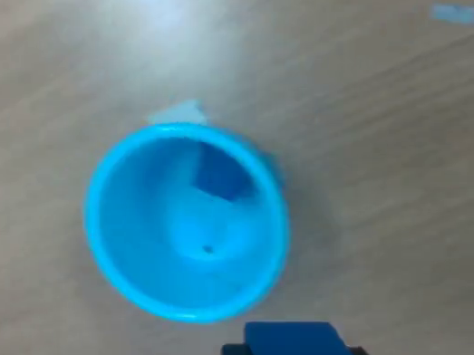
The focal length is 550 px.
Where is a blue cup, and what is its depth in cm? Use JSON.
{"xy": [186, 226], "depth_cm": 33.7}
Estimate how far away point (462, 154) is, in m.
0.301
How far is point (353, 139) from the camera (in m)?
0.312
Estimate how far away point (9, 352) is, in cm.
39.3
